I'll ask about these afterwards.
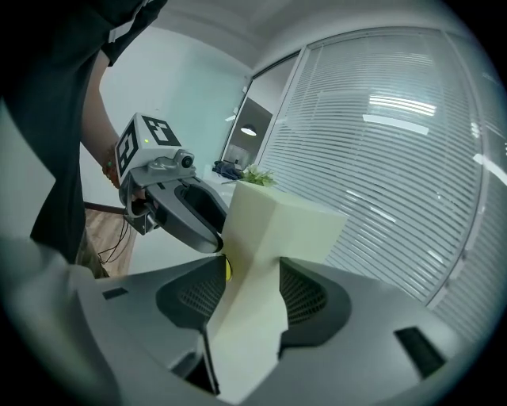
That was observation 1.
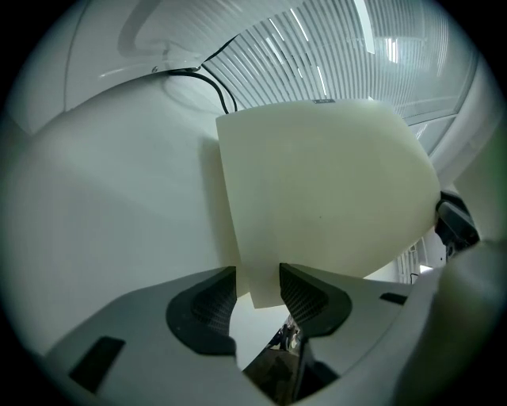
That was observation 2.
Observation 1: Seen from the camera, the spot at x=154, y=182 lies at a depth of 103 millimetres.
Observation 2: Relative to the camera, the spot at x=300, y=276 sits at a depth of 69 millimetres.
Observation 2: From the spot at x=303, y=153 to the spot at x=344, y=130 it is 64 millimetres.
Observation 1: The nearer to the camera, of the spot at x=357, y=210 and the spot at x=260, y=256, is the spot at x=260, y=256.
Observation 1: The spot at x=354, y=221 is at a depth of 364 millimetres.
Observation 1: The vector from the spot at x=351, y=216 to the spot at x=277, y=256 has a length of 446 millimetres.
